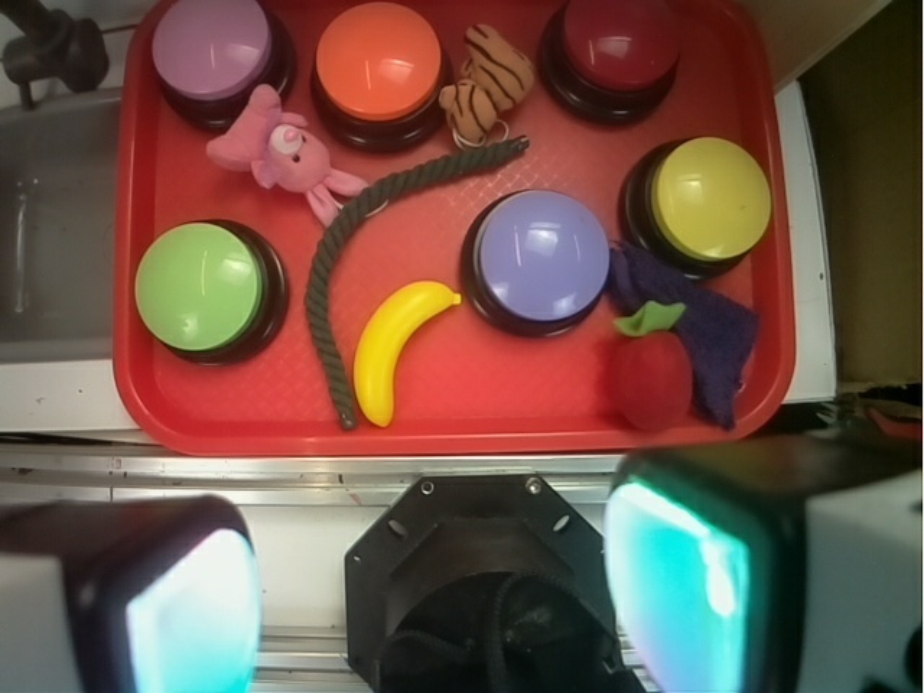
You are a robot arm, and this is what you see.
[request] If pixels are streamed from the bottom row upward, does the yellow banana arrive after the pink button seen at (218, 45)?
[reply] no
[request] Does nudging the lavender button seen at (540, 256) on its right side, as the camera sees it, move it closer or farther, relative to the yellow banana?
[reply] closer
[request] A sideways reach starts at the pink button seen at (218, 45) and ends at the yellow banana. Which image direction is that, right or left?
[reply] right
[request] If the pink plush seen at (283, 145) were packed so it is in the same image column as the lavender button seen at (540, 256), would that mean pushing it right?
[reply] yes
[request] From which side of the photo should a sideways-moving cover start so that the pink button seen at (218, 45) stays visible longer than the striped plush seen at (488, 80), left or right?
[reply] right
[request] Is the red plush strawberry seen at (650, 380)'s center x pixel coordinate greater than the striped plush seen at (488, 80)'s?
[reply] yes
